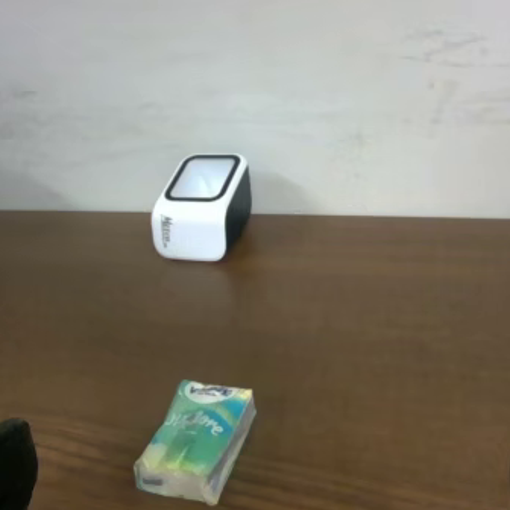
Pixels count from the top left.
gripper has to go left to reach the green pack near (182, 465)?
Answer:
yes
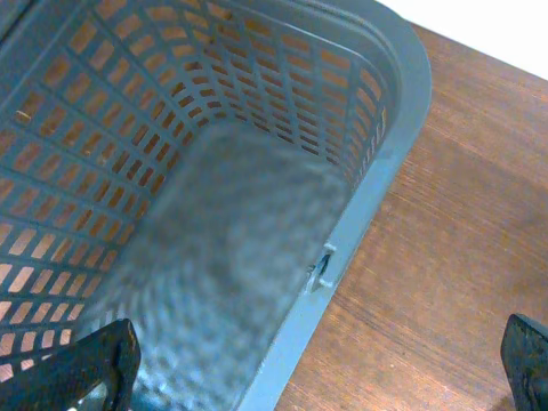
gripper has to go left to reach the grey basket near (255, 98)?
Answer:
yes
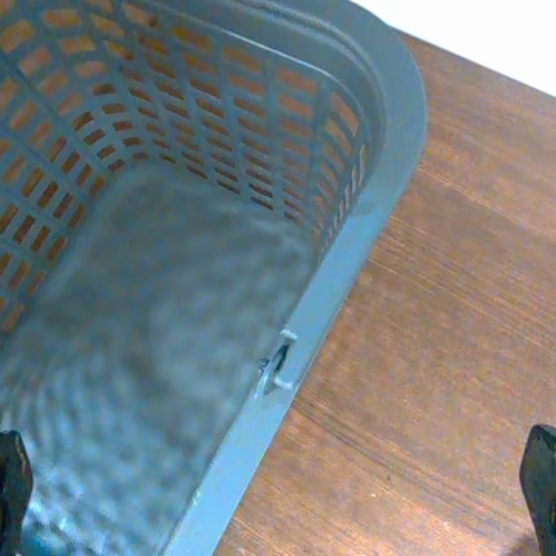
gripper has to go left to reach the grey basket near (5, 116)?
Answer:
yes
